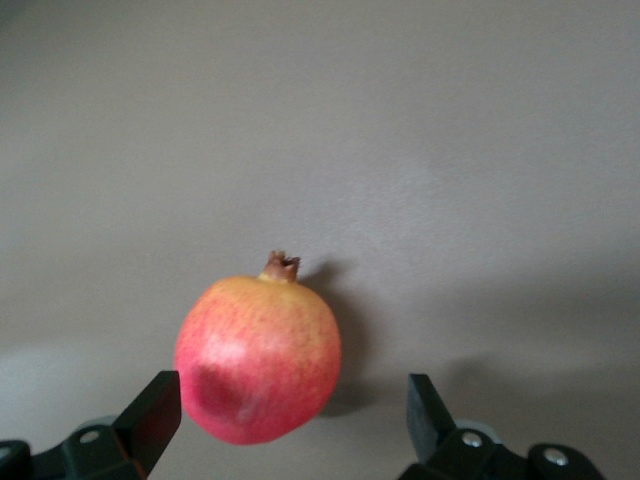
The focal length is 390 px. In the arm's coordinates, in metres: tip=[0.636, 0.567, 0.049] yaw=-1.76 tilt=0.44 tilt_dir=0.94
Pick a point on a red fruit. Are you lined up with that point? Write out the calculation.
Red fruit: at (258, 354)
Where the gripper would land: (297, 382)
Error right in the picture ≈ -0.008 m
Error up in the picture ≈ 0.015 m
Picture right, in the arm's axes = (cos(yaw), sin(yaw)) = (cos(-1.76), sin(-1.76)) = (-0.188, -0.982)
Picture up, in the arm's axes = (-sin(yaw), cos(yaw)) = (0.982, -0.188)
Move = error right · picture right + error up · picture up = -0.008 · (-0.188, -0.982) + 0.015 · (0.982, -0.188) = (0.016, 0.005) m
Goal = tip + move = (0.636, 0.567) + (0.016, 0.005) = (0.652, 0.572) m
Distance to move = √(0.016² + 0.005²) = 0.017 m
Lined up (within 0.02 m)? 0.017 < 0.02, so yes
